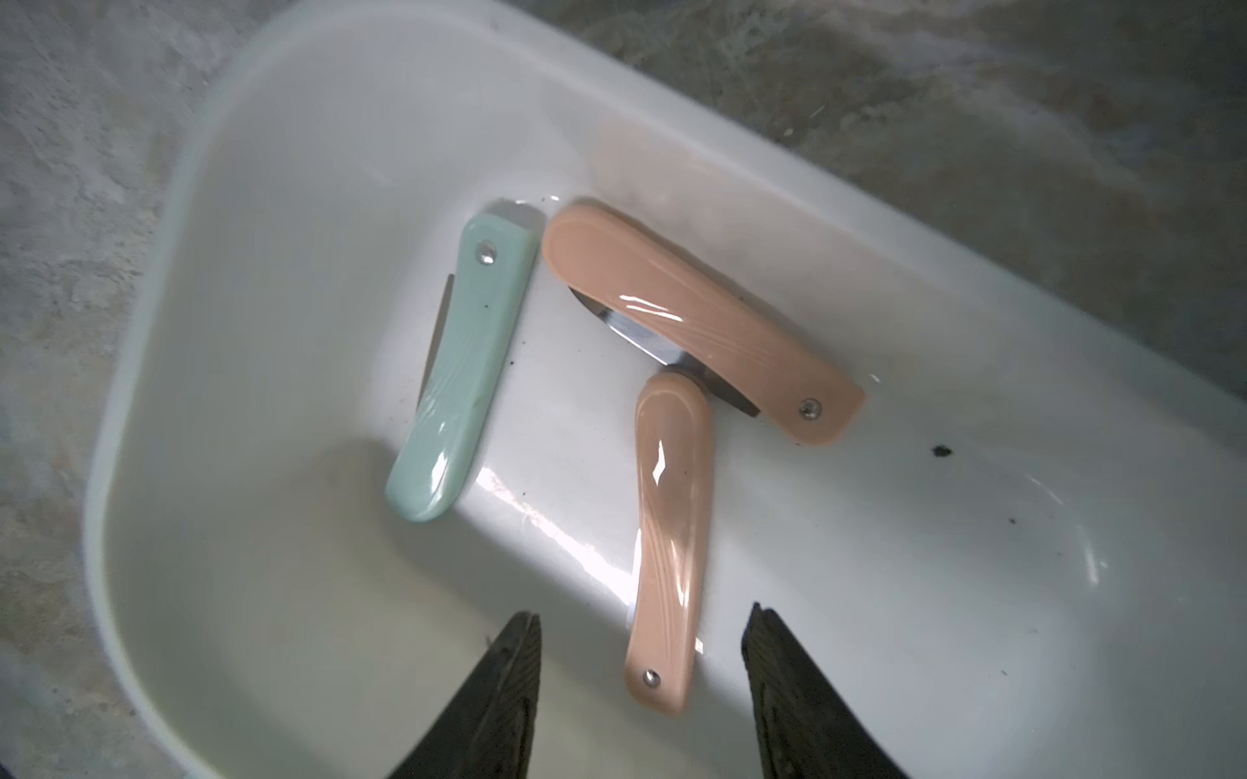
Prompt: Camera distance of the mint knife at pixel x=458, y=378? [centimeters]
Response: 13.7 centimeters

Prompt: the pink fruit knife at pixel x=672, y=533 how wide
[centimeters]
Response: 2.1 centimeters

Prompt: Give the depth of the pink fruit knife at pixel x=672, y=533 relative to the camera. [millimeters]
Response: 132 millimeters

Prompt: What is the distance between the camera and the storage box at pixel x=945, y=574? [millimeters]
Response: 128 millimeters

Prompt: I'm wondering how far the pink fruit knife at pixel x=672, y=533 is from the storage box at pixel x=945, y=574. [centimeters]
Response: 8.0 centimeters

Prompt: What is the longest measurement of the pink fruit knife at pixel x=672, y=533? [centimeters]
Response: 10.3 centimeters

